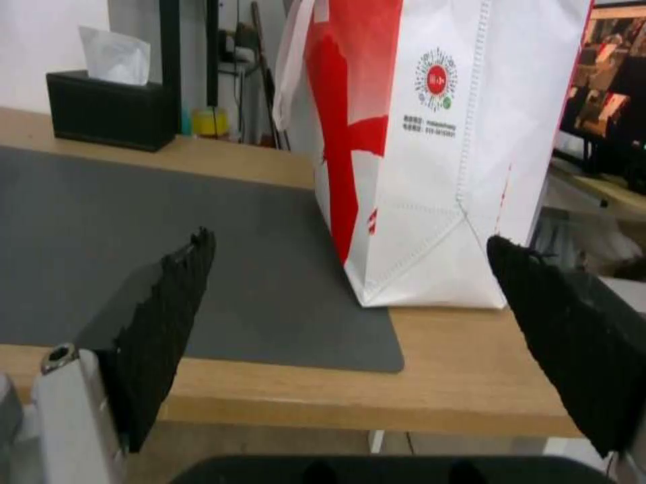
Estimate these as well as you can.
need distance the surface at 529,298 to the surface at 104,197 22 inches
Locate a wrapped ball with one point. I can't answer that: there isn't a wrapped ball in the photo.
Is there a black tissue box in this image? Yes
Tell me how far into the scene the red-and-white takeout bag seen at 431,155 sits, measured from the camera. 13 inches
